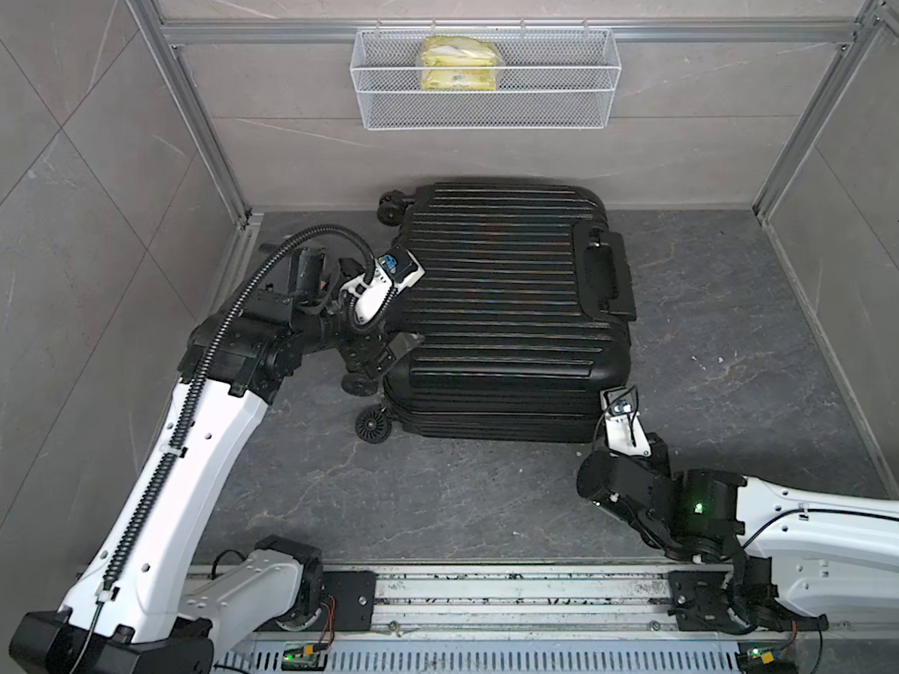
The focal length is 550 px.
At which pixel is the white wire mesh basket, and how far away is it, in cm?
(432, 79), 88.1 cm
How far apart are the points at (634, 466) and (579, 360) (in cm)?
16.9
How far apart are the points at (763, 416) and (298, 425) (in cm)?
78.6
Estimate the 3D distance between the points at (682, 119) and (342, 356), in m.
0.82
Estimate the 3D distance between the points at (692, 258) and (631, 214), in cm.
16.3
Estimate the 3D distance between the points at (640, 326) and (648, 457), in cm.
36.2
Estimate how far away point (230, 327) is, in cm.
45.0
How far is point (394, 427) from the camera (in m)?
0.91
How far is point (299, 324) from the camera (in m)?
0.55
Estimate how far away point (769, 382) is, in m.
0.97
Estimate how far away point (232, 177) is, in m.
1.19
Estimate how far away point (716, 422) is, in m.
0.92
